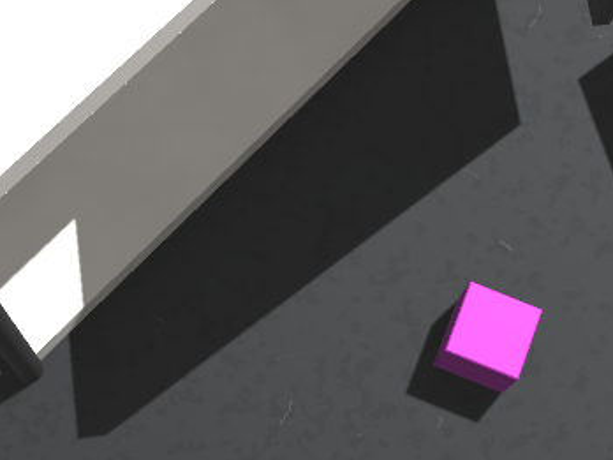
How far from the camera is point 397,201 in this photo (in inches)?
25.73

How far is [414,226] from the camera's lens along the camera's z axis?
2.133ft

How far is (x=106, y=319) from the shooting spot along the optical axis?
2.052 feet

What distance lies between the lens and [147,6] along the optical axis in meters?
0.435

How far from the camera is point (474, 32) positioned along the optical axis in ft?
2.248

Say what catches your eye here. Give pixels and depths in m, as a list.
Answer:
- block [488, 337]: 0.597 m
